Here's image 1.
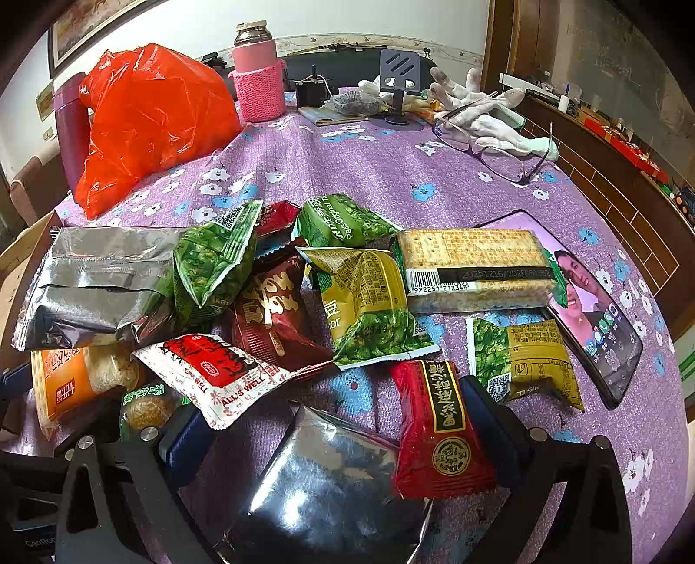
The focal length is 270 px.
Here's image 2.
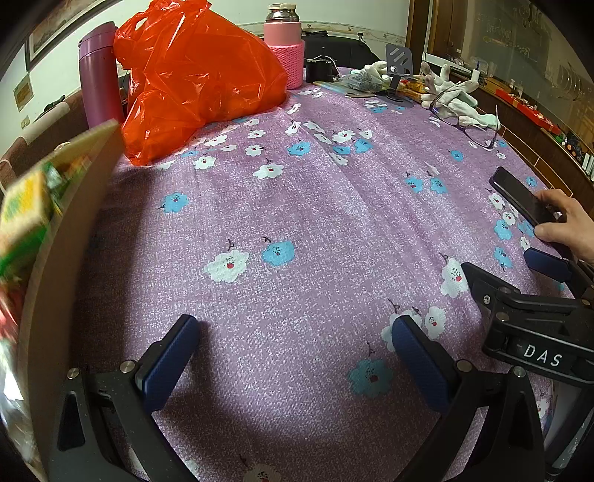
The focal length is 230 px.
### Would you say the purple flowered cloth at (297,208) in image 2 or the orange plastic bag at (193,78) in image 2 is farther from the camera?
The orange plastic bag

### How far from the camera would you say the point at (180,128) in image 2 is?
0.215 m

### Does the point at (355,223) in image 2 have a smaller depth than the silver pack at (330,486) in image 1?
Nope

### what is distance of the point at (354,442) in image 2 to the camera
0.076 m

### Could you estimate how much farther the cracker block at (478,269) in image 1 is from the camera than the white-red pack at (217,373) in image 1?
0.045 m

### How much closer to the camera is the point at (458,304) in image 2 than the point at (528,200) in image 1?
0.094 m

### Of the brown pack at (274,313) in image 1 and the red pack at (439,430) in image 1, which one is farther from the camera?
The brown pack

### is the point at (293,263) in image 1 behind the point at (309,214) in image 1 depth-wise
Nope

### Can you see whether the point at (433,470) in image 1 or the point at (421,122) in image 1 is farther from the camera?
The point at (421,122) in image 1

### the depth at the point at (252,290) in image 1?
0.107 m

